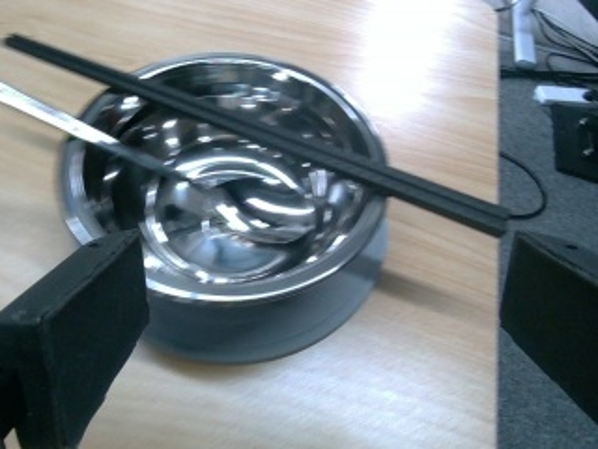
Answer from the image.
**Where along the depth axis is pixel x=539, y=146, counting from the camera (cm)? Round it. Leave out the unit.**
124

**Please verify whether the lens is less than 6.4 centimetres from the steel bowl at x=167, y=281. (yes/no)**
No.

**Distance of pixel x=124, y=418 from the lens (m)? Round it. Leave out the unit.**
0.16

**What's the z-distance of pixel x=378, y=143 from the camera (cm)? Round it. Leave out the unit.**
18

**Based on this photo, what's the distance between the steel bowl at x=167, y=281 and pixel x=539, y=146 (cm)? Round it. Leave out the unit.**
137

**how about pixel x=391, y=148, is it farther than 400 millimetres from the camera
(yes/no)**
No.

